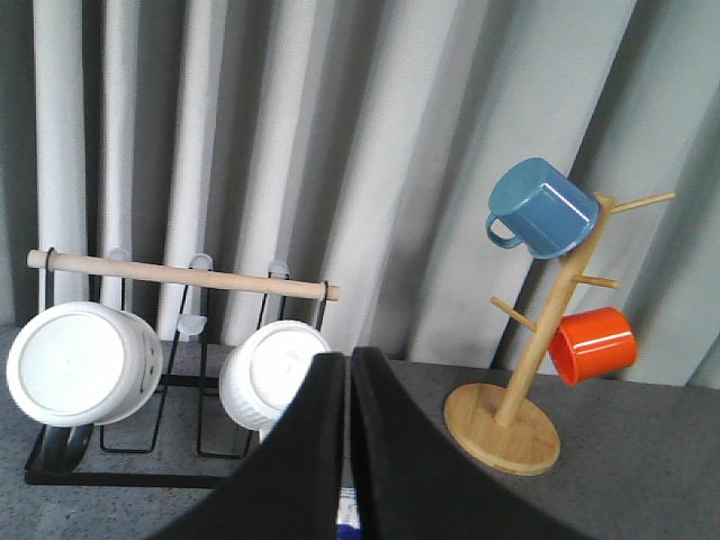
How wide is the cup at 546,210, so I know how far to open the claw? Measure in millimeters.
About 88 millimeters, judging by the image.
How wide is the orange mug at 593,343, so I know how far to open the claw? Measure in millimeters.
About 84 millimeters, judging by the image.
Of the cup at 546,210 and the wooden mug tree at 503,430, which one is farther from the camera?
That's the wooden mug tree.
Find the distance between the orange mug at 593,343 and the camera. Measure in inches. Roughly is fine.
Somewhere near 22 inches.
